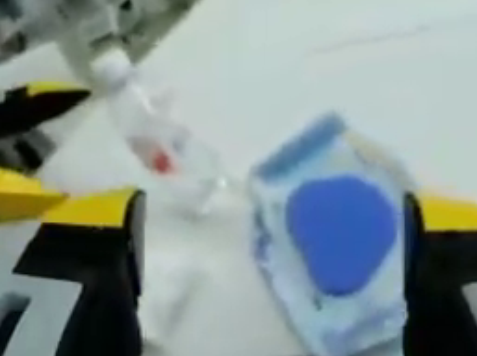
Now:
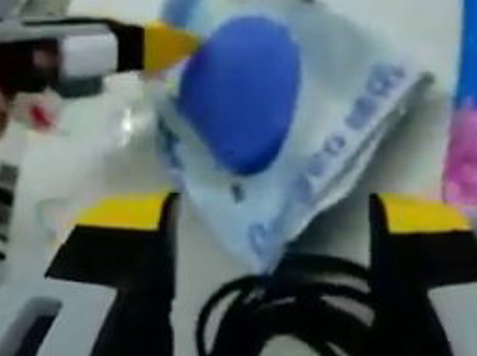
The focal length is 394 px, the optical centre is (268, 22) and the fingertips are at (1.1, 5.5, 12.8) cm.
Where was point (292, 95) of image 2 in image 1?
[385, 249]
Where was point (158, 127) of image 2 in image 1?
[255, 221]
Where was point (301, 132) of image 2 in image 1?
[385, 280]
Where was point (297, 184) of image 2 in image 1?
[373, 315]
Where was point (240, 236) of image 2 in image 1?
[315, 333]
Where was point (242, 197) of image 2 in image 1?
[322, 307]
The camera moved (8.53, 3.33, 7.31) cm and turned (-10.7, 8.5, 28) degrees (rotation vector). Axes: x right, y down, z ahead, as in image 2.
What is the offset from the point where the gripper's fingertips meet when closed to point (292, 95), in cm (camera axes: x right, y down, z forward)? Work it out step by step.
Match in image 1: (385, 249)
Lens distortion: too large to triangulate
Estimated depth ≈ 17.7 cm
Right of the camera = (x - centre x) · depth / focal length = (292 - 268) · 17.7 / 394 = 1.1 cm
Down from the camera = (y - centre y) · depth / focal length = (95 - 22) · 17.7 / 394 = 3.3 cm
From the fingertips = (right, down, depth) - fingertips = (1.1, 3.3, 17.7) - (1.1, 5.5, 12.8) = (0.0, -2.2, 4.9) cm
Would the fingertips close on that exact spot? no
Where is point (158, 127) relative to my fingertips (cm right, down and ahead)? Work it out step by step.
Match in image 1: (255, 221)
Lens distortion: too large to triangulate
Estimated depth ≈ 25.8 cm
Right of the camera ≈ -7.6 cm
Down from the camera ≈ 7.3 cm
From the fingertips = (right, down, depth) - fingertips = (-7.6, 7.3, 25.8) - (1.1, 5.5, 12.8) = (-8.7, 1.8, 13.0) cm
Would the fingertips close on that exact spot? no
